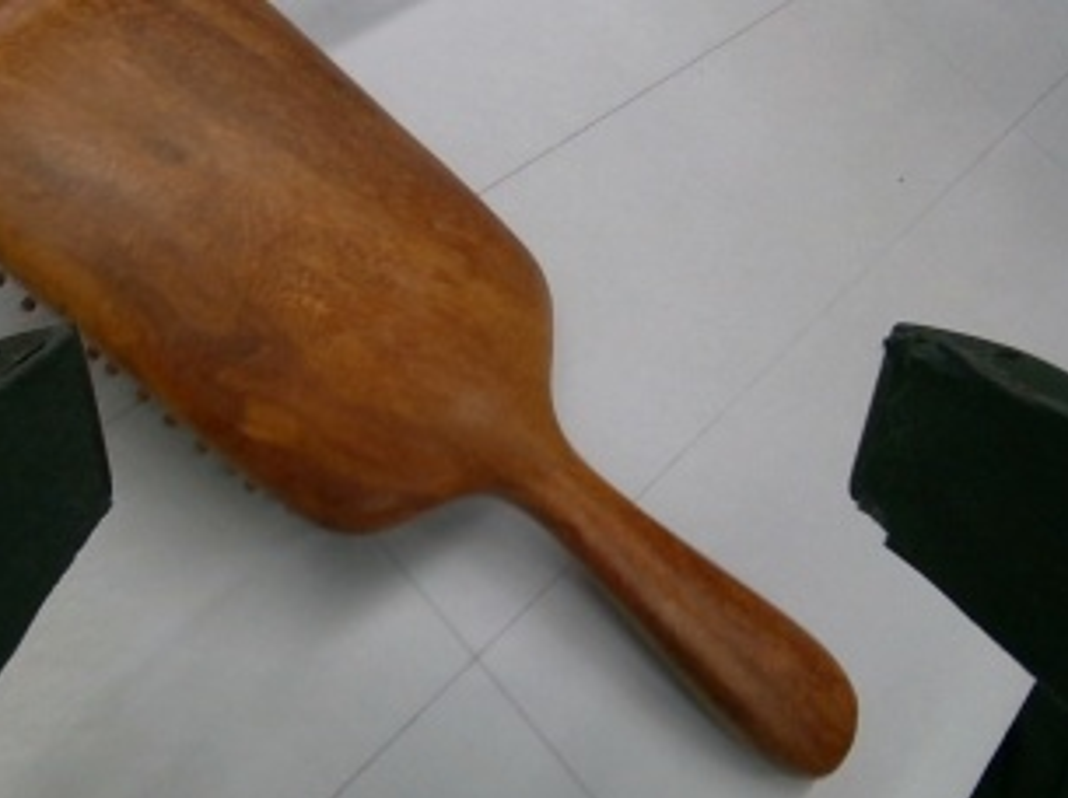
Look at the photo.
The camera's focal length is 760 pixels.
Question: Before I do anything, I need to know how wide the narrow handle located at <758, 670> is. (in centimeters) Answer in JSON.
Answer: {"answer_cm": 2}

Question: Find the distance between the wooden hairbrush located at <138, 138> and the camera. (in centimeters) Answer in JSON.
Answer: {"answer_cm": 14}

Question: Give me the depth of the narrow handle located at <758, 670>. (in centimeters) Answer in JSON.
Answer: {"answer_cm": 17}

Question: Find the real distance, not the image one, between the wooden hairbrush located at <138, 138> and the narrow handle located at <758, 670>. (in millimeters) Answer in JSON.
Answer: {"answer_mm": 166}

